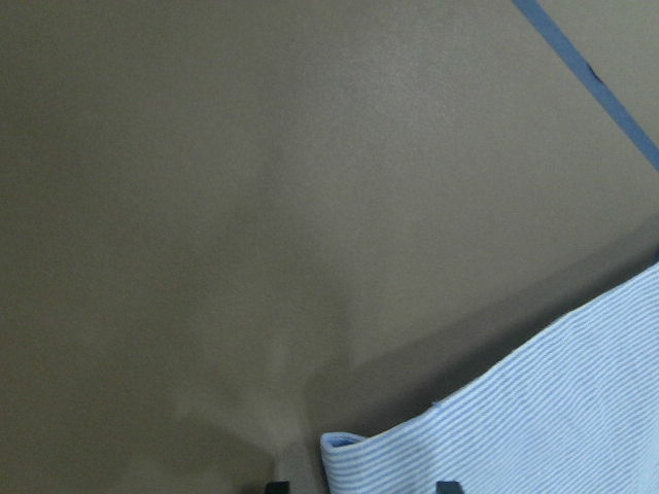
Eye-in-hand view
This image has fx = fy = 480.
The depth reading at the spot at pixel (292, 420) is 157 millimeters.
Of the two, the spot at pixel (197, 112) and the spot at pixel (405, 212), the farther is the spot at pixel (405, 212).
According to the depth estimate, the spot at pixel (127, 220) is 131 millimeters from the camera.
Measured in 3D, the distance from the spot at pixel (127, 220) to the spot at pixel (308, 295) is 60 millimeters.
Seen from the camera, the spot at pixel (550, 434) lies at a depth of 199 millimeters.
